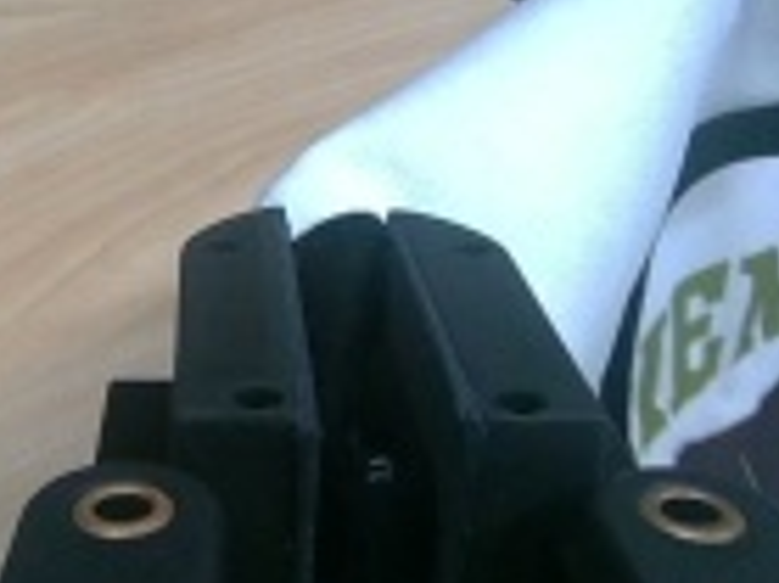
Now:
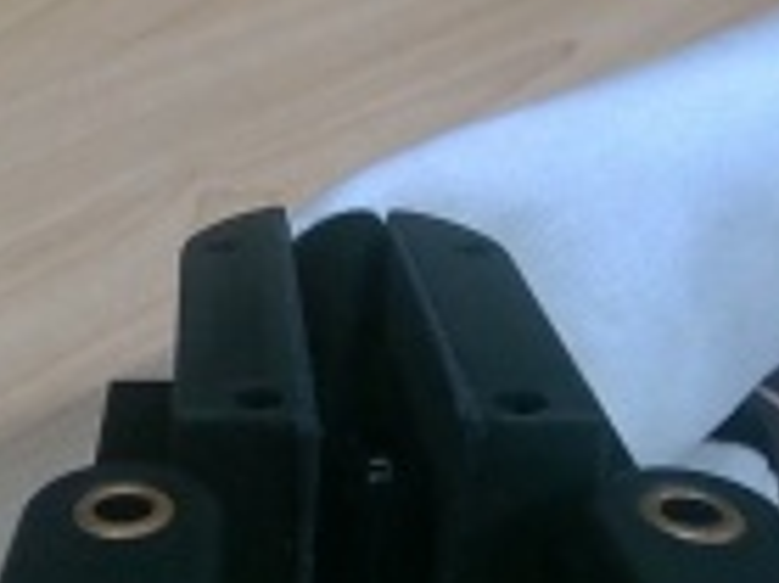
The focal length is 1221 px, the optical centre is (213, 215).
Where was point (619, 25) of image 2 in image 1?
hidden
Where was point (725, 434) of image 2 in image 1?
out of view
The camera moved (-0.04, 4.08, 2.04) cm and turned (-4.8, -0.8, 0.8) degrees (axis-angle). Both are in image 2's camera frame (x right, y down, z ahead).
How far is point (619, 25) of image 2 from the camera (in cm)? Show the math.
In image 1: hidden, so can't triangulate
Estimated depth ≈ 28.6 cm
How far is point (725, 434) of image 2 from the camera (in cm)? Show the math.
In image 1: out of view, so can't triangulate
Estimated depth ≈ 20.4 cm
